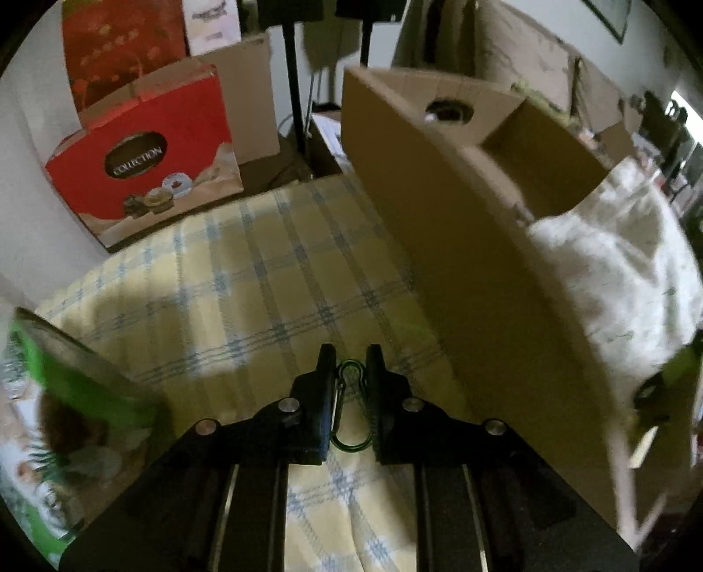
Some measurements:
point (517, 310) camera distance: 0.087 m.
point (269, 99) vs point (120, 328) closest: Point (120, 328).
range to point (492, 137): 0.261 m.
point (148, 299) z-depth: 0.153 m.
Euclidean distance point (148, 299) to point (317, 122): 0.470 m.
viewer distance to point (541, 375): 0.079 m.
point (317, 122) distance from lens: 0.474 m.
